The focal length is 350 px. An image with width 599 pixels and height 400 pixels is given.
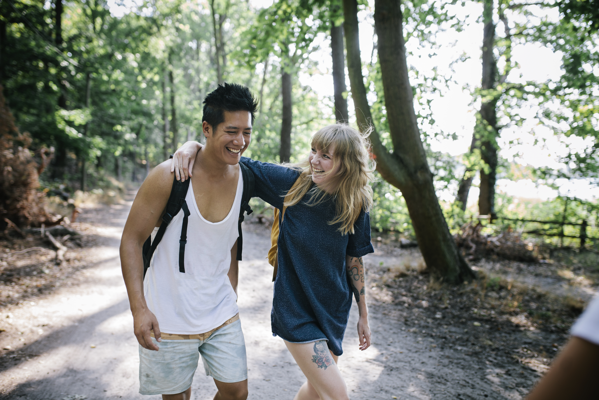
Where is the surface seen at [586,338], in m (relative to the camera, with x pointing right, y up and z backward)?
(0.46, -0.22, -0.57)

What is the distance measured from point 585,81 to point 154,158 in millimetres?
49463

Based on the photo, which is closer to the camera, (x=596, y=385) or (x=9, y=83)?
(x=596, y=385)

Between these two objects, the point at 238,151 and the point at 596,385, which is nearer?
the point at 596,385

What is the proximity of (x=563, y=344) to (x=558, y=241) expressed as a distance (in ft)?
29.5

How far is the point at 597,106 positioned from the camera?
944cm

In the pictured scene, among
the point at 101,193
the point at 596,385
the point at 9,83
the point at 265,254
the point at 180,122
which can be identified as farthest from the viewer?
the point at 180,122

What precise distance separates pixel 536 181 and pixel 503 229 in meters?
3.28

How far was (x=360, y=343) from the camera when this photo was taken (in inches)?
103

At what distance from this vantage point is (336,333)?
92.3 inches

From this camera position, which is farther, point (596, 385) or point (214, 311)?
point (214, 311)

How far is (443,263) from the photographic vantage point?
689 cm

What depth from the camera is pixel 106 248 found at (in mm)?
8469

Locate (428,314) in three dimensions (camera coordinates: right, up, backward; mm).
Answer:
(2155, -1906, -5848)

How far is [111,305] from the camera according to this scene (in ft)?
17.7

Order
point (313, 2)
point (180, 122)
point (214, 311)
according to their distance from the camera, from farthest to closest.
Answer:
point (180, 122) > point (313, 2) > point (214, 311)

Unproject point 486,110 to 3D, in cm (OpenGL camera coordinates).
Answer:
(721, 343, -1354)

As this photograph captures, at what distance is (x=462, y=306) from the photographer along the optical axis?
610 centimetres

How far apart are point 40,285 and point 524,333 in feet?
25.3

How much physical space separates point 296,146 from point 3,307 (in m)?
14.9

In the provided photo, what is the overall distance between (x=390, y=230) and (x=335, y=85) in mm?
7221

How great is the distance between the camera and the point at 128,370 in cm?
372

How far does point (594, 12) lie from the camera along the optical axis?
5.86 meters
